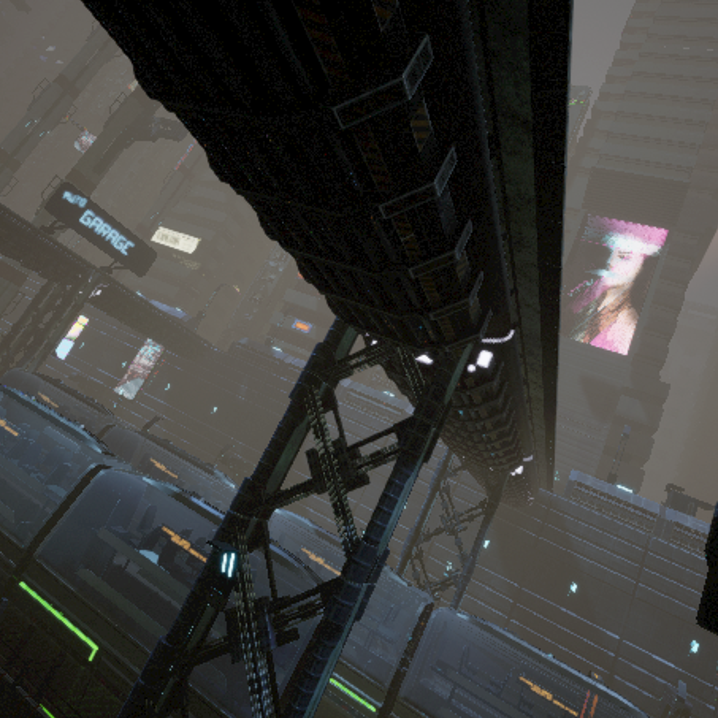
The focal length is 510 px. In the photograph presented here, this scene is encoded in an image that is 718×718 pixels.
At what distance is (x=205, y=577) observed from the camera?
984 centimetres

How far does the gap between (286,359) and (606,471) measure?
1192 inches

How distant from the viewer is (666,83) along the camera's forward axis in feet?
165

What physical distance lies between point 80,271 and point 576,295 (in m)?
59.0

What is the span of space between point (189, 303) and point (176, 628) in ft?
209

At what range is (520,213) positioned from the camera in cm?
740

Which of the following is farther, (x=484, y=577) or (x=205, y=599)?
(x=484, y=577)

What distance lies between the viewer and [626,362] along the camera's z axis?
44.6 m

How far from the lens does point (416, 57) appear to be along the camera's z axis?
4.12 metres

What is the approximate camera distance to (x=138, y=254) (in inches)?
1362

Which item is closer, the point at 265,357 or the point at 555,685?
the point at 555,685

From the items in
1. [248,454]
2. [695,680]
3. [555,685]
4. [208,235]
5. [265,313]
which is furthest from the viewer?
[208,235]

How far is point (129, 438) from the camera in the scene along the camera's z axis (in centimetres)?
2577

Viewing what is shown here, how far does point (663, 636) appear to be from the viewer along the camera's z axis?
2865 cm

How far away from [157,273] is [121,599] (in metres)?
64.0

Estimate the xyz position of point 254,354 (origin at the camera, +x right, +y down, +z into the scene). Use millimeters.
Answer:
(-9052, -611, 45428)

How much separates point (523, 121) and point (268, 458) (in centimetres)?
756

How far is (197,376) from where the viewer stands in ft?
152

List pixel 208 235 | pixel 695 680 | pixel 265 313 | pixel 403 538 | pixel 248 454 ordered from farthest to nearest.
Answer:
1. pixel 208 235
2. pixel 265 313
3. pixel 248 454
4. pixel 403 538
5. pixel 695 680

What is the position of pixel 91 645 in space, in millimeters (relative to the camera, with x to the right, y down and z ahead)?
(-6357, 6797, 13240)

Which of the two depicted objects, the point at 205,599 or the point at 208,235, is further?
the point at 208,235

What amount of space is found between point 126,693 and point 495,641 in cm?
2490

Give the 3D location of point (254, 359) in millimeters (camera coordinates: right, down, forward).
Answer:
(-9000, -194, 45203)
